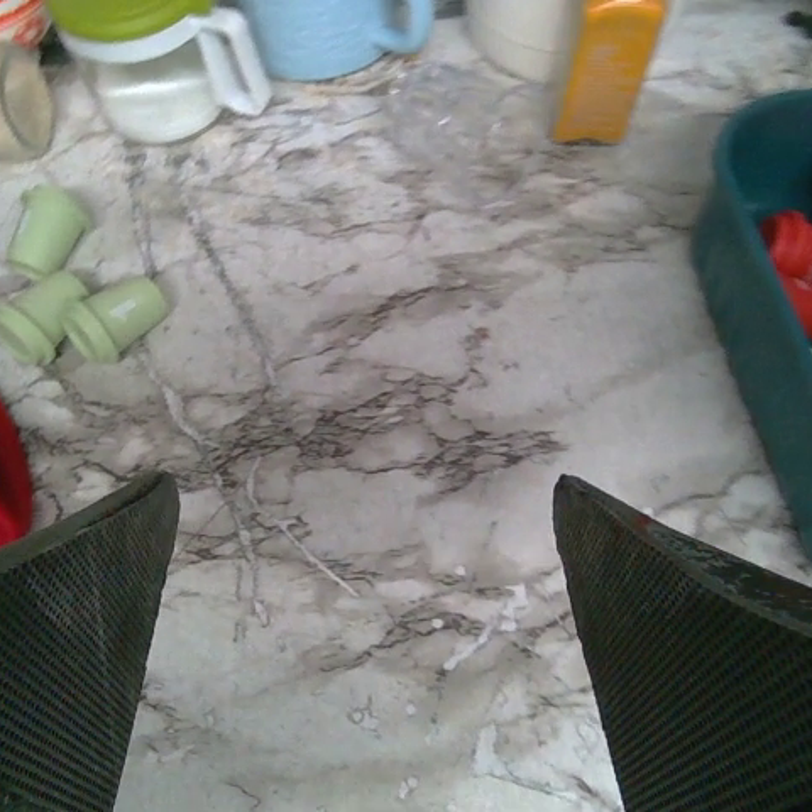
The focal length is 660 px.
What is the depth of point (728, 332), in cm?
30.8
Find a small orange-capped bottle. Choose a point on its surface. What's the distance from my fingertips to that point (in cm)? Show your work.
Where the fingertips would meet: at (341, 488), depth ≈ 15.0 cm
Small orange-capped bottle: at (619, 29), depth ≈ 32.0 cm
Ahead = object depth − fingertip depth = 32.0 − 15.0 = 17.0 cm
Right of the fingertips ≈ 12.8 cm
Down from the fingertips ≈ -20.3 cm
Total distance = √(ahead² + right² + down²) = √(17.0² + 12.8² + (-20.3)²) = 29.4 cm
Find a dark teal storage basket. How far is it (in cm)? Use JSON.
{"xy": [773, 144], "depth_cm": 32.1}
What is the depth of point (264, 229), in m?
0.368
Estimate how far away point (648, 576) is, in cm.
9.8
